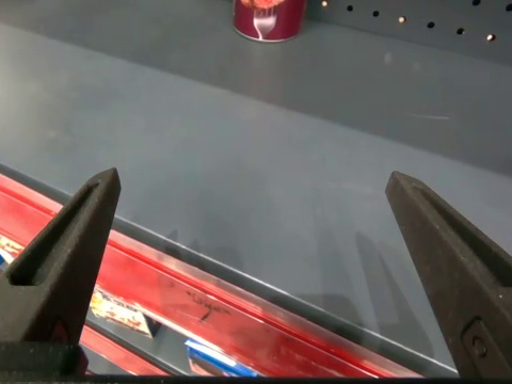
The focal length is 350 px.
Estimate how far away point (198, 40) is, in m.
0.317
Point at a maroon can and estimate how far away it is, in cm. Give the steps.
Location: (267, 20)
Opposite edges: (234, 20), (301, 20)
Size in pixels = 301 - 234 = 67 px
Physical size ≈ 6.3 cm
Distance from the camera = focal length · physical size / size in pixels = 350 · 6.3 / 67 = 32.9 cm
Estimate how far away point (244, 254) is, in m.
0.187
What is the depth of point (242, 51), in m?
0.305
